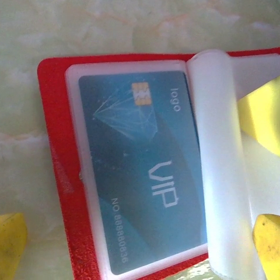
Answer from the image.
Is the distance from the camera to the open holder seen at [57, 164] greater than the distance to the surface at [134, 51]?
No

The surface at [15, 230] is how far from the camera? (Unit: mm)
Looks like 87 millimetres.

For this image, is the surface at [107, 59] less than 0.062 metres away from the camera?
No

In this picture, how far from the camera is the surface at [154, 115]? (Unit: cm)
Looks like 10.9 centimetres.

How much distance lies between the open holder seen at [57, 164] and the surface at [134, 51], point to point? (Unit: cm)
It's about 7.1 centimetres.

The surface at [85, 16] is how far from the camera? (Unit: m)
Its depth is about 0.117 metres.

